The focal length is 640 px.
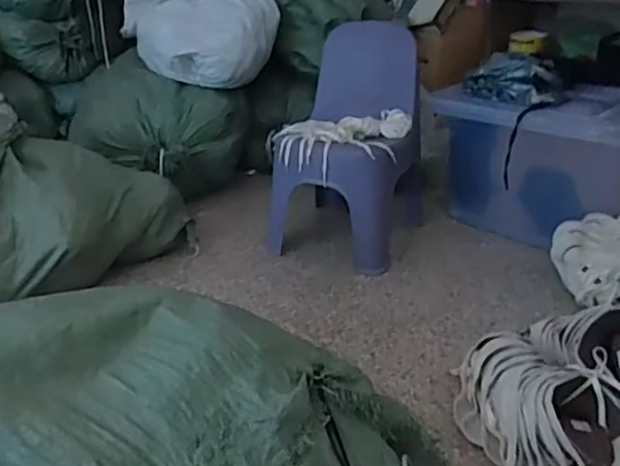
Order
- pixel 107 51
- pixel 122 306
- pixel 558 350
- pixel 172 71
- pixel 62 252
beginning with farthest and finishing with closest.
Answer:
pixel 107 51 > pixel 172 71 > pixel 62 252 > pixel 558 350 > pixel 122 306

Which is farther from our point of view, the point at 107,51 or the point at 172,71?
the point at 107,51

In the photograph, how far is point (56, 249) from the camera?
56.04 inches

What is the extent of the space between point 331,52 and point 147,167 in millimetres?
649

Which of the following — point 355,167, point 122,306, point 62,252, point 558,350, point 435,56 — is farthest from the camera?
point 435,56

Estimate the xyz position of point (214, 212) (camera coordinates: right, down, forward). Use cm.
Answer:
(-30.3, -6.4, 200.9)

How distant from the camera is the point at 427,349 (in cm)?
134.8

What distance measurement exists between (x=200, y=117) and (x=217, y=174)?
188mm

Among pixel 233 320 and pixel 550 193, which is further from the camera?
pixel 550 193

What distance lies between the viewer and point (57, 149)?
167.3cm

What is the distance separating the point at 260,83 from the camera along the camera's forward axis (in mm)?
2249

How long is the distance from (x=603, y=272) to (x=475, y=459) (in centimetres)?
57.5

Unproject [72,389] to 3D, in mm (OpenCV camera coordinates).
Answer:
(-317, 208, 851)

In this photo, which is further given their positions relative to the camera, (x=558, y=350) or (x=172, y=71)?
(x=172, y=71)

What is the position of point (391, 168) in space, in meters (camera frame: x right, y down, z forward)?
(0.204, -0.162, 1.596)

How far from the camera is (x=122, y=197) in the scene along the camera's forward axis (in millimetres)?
1560

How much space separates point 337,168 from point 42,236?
0.706m

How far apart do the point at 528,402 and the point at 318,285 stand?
686 mm

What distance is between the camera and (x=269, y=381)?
0.932 metres

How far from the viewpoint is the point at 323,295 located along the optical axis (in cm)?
155.2

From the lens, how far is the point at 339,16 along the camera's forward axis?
215.0cm

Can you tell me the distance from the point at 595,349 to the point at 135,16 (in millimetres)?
1777

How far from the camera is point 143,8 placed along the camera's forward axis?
6.924ft
